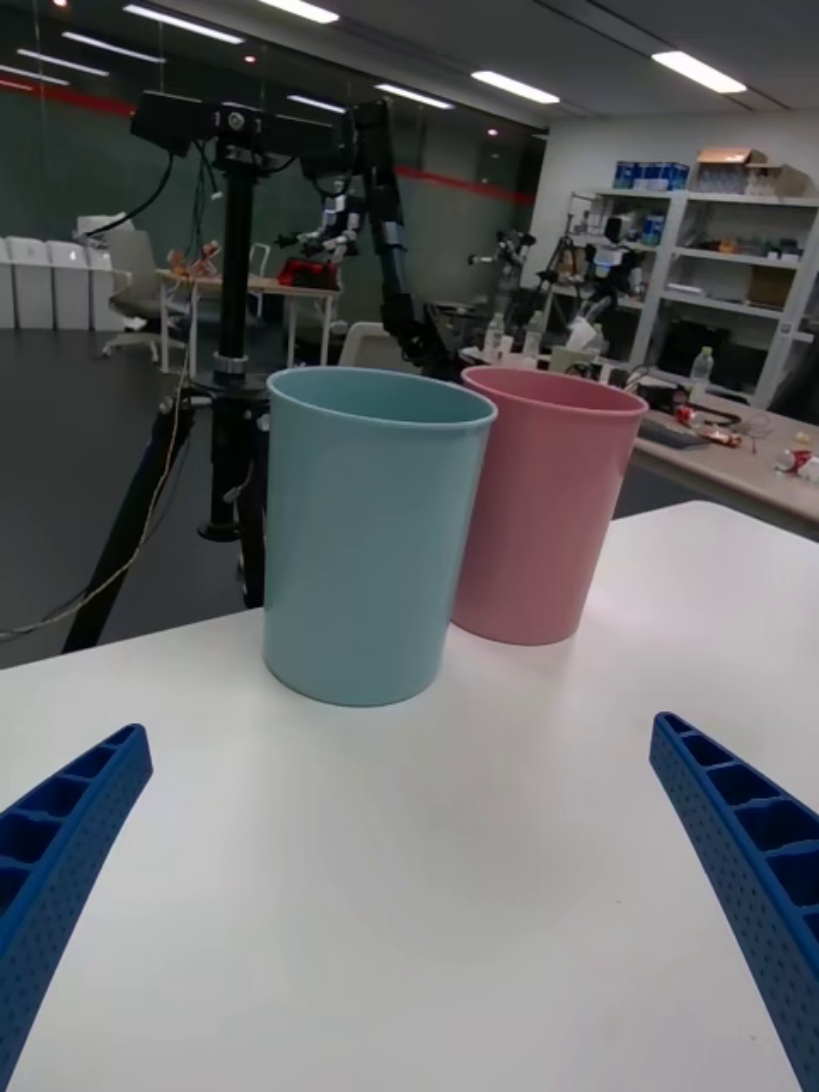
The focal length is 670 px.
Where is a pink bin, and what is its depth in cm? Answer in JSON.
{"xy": [553, 475], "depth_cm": 54.1}
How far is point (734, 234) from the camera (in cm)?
650.8
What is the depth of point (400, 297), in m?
0.783
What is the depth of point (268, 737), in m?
0.462
